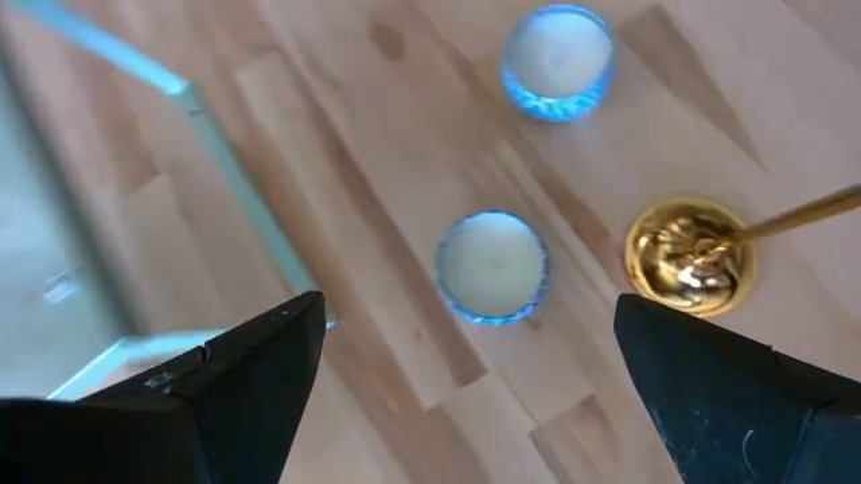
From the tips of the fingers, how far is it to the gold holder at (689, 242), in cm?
Around 17.7cm to the gold holder at (689, 242).
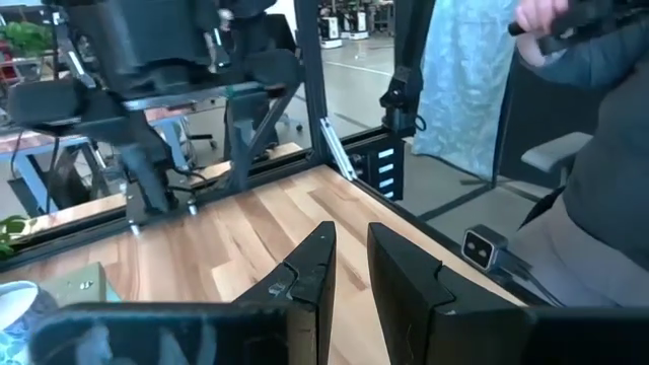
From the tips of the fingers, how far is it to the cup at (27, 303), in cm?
Around 23.8cm to the cup at (27, 303).
